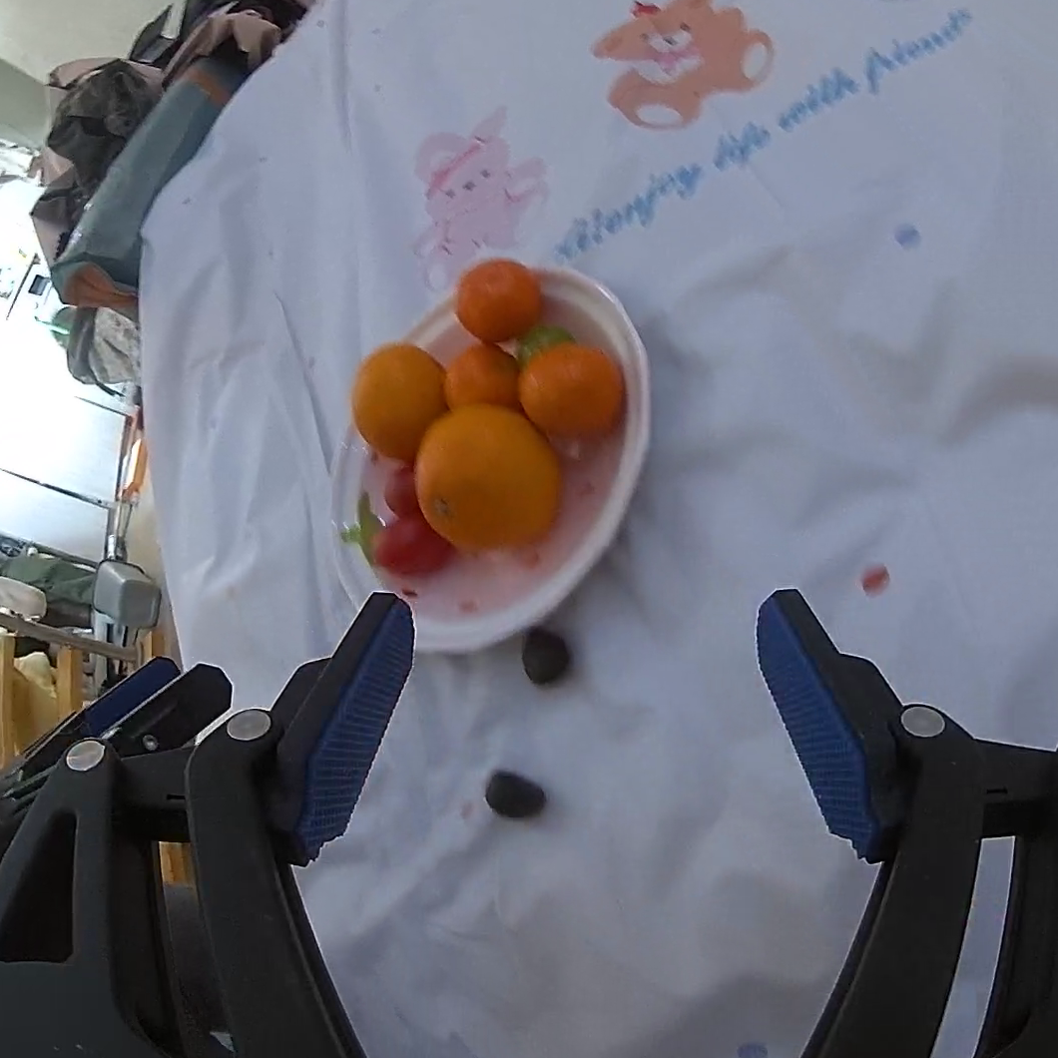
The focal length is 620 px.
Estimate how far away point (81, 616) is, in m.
1.644
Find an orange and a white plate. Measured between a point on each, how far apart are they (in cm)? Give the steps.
Orange: pixel (484, 470), depth ≈ 24.3 cm
White plate: pixel (478, 601), depth ≈ 27.2 cm
Gap across the image ≈ 6.2 cm
Depth gap = 27.2 − 24.3 = 2.9 cm
Total distance = √(gap across the image² + depth gap²) = √(6.2² + 2.9²) = 6.8 cm
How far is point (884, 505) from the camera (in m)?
0.194
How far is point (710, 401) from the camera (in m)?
0.243
